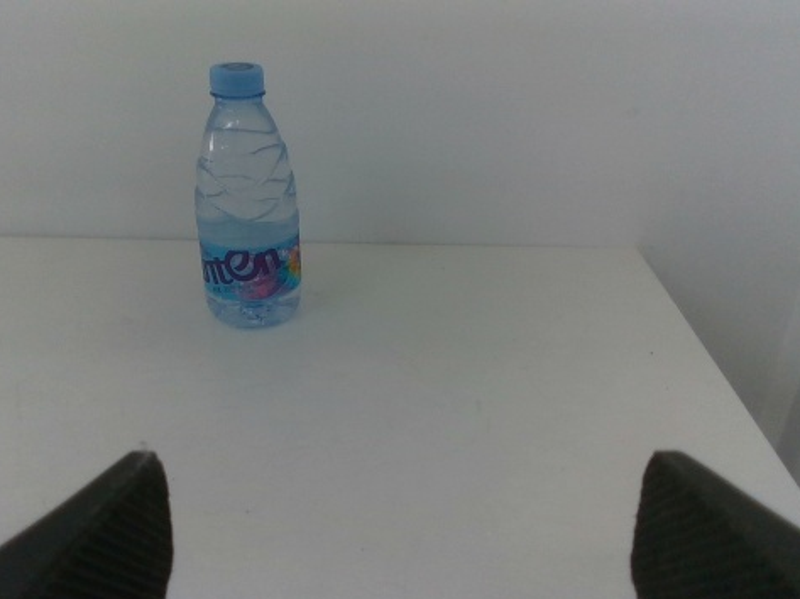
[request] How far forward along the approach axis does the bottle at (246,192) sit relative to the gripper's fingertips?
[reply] Around 37.1 cm
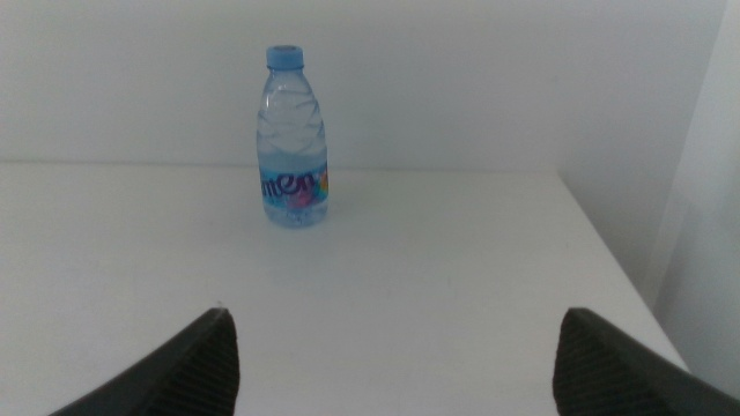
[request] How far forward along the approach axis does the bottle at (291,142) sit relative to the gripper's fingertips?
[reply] Around 37.2 cm
